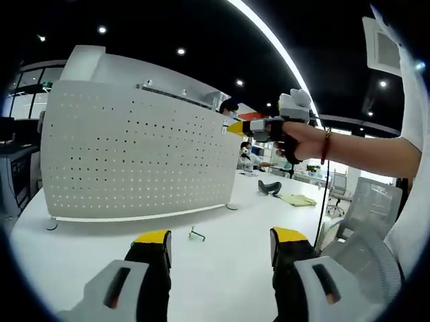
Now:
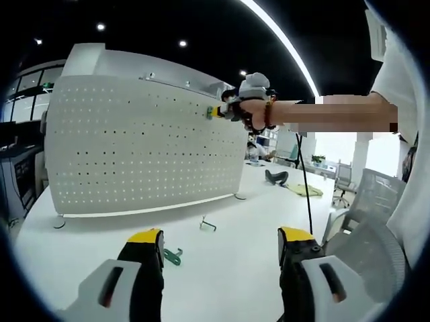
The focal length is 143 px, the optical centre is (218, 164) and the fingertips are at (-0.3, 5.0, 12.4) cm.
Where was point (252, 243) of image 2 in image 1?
[243, 253]
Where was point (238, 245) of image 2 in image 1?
[227, 255]
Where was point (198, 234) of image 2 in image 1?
[188, 244]
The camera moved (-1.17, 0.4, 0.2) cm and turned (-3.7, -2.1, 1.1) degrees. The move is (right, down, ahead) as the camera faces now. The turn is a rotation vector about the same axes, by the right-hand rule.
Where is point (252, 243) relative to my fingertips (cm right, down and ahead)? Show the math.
Match in image 1: (243, 253)
Lens distortion: too large to triangulate
Depth by eye: about 31.2 cm
Right of the camera: about 8.7 cm
Down from the camera: about 20.1 cm
Offset = (right, down, depth) - fingertips = (8.7, 20.1, 31.2) - (-0.3, 5.0, 12.4) = (9.0, 15.1, 18.8) cm
Between the fingers? no
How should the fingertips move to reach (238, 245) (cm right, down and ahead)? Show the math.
Match in image 1: (227, 255)
Lens distortion: too large to triangulate
Depth by eye: about 30.2 cm
Right of the camera: about 4.8 cm
Down from the camera: about 19.8 cm
Offset = (right, down, depth) - fingertips = (4.8, 19.8, 30.2) - (-0.3, 5.0, 12.4) = (5.1, 14.8, 17.8) cm
Between the fingers? no
